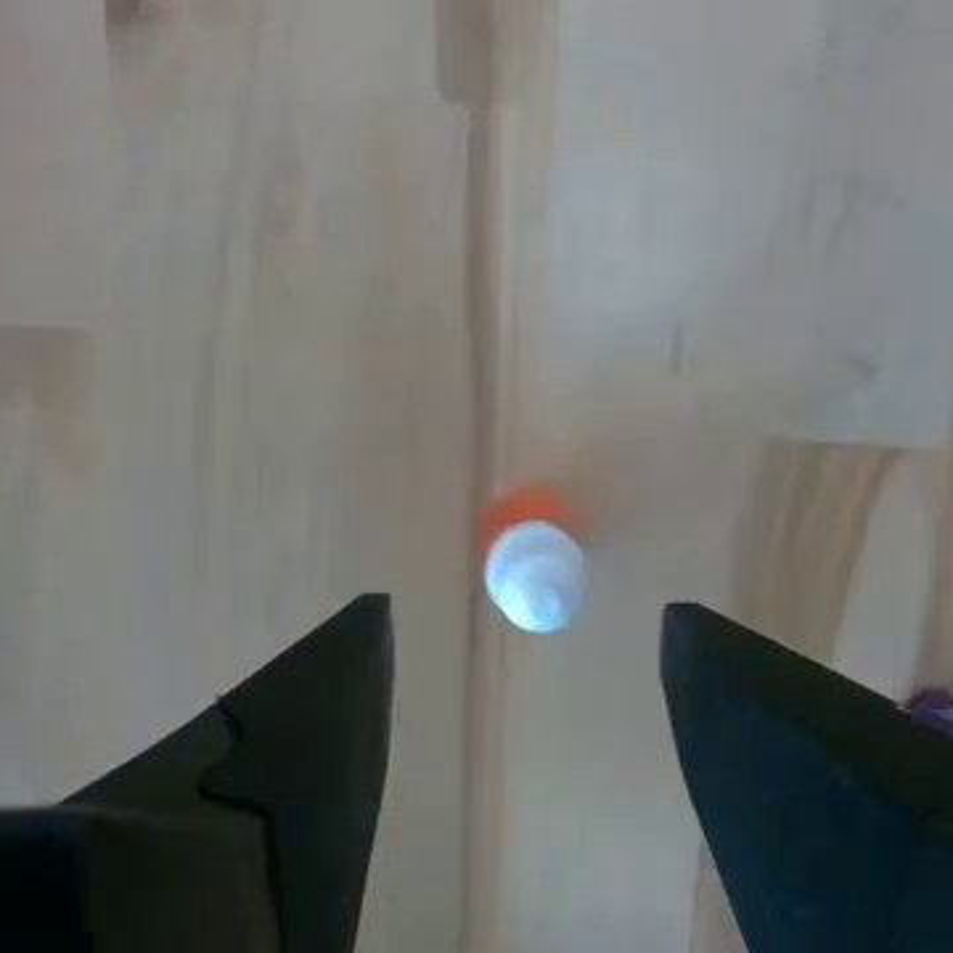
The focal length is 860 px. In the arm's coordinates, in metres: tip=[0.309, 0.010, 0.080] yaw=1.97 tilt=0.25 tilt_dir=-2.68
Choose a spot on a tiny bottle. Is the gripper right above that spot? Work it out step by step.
Tiny bottle: at (536, 557)
Where the gripper would land: (514, 572)
Offset right in the image: about 0.004 m
Offset up in the image: about 0.002 m
Image right, in the arm's axes = (cos(yaw), sin(yaw)) = (cos(1.97), sin(1.97)) = (-0.389, 0.921)
Image up, in the arm's axes = (-sin(yaw), cos(yaw)) = (-0.921, -0.389)
Move = offset right * image right + offset up * image up = 0.004 * (-0.389, 0.921) + 0.002 * (-0.921, -0.389) = (-0.003, 0.003) m
Target = tip + move = (0.309, 0.010) + (-0.003, 0.003) = (0.306, 0.013) m
Distance to move = sqrt((-0.003)^2 + 0.003^2) = 0.004 m
Lined up (within 0.02 m)? 0.004 < 0.02, so yes
